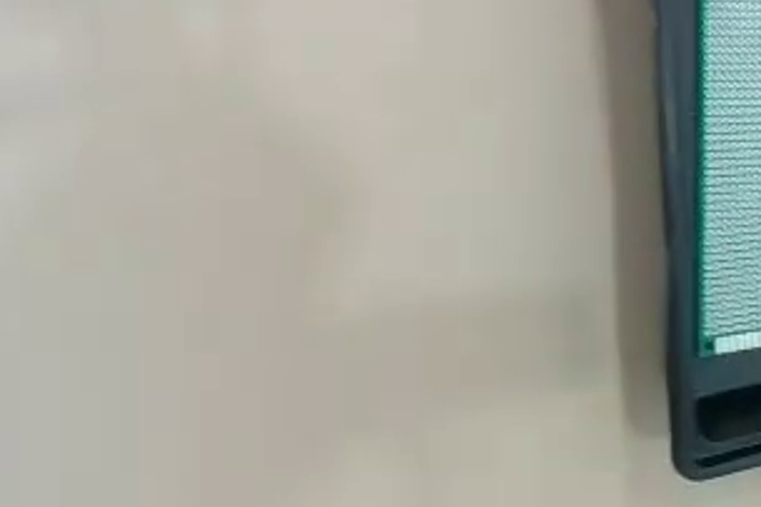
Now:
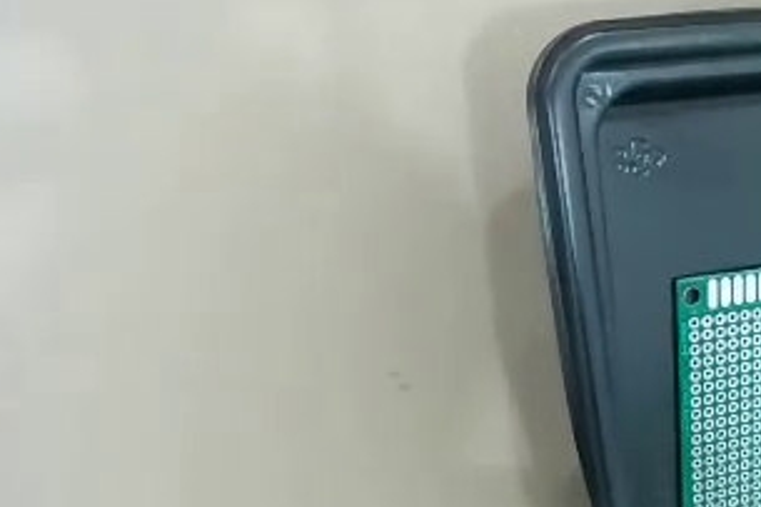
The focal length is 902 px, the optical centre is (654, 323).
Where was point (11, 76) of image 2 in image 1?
out of view
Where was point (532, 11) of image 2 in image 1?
out of view
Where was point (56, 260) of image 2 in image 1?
out of view
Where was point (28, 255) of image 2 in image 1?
out of view
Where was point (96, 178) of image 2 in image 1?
out of view
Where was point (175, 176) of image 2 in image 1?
out of view
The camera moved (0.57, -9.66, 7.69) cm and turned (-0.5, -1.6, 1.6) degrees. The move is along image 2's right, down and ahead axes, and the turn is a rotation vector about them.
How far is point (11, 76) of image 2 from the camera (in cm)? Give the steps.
In image 1: out of view, so can't triangulate
Depth: about 10.5 cm
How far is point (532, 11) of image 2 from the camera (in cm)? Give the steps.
In image 1: out of view, so can't triangulate
Depth: about 13.4 cm
